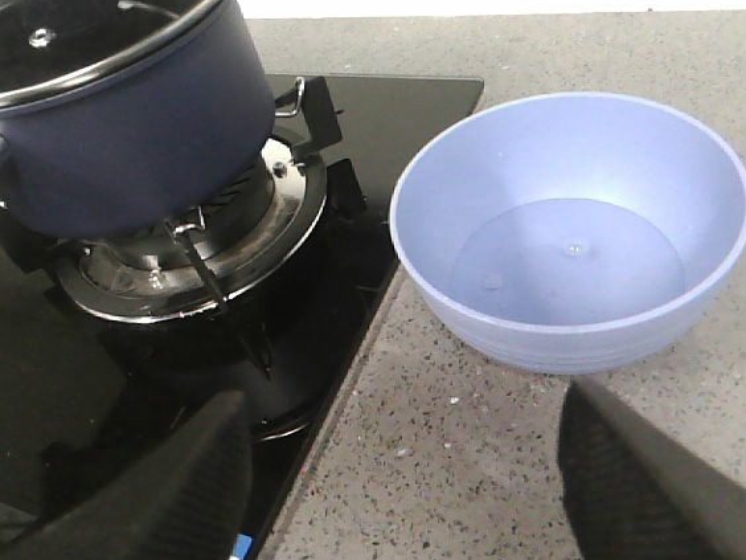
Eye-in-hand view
Does the TCP fall short of the pot at column 127, row 102 after 450 millimeters along its heading? Reply YES or NO. Answer: NO
Left or right: where is the pot at column 127, row 102 relative to the jaws? Answer: left
which way in the cam pic up or down so the jaws face the pot at column 127, row 102 Answer: up
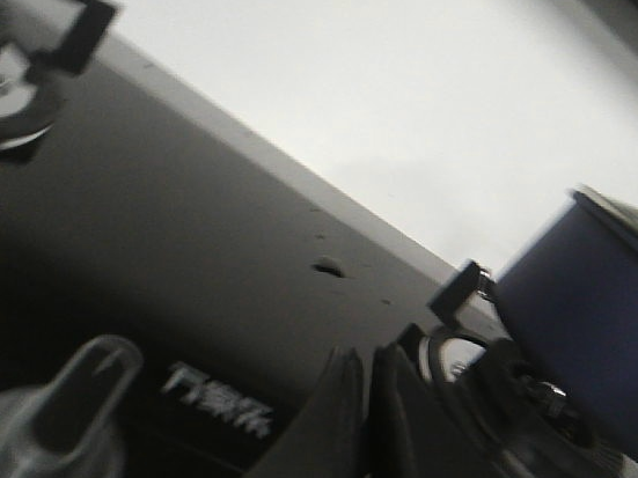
Does the TCP fall short of the pot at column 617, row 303 after 80 millimeters along its heading? Reply YES or NO. Answer: YES
Left or right: where is the pot relative to the jaws? Answer: right
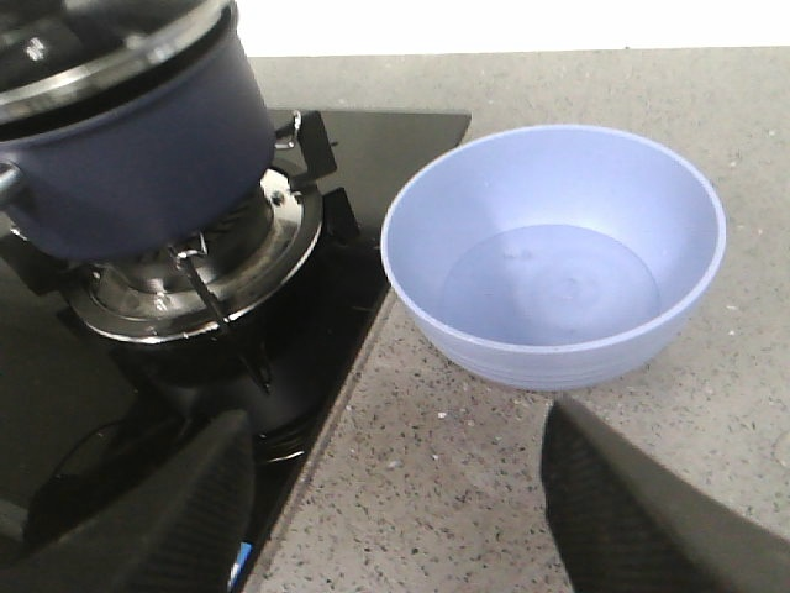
Does the TCP fall short of the pot at column 121, row 172 after 400 millimeters along its heading? Reply YES or NO. Answer: NO
Left or right: where is the pot at column 121, row 172 relative to the jaws? Answer: left
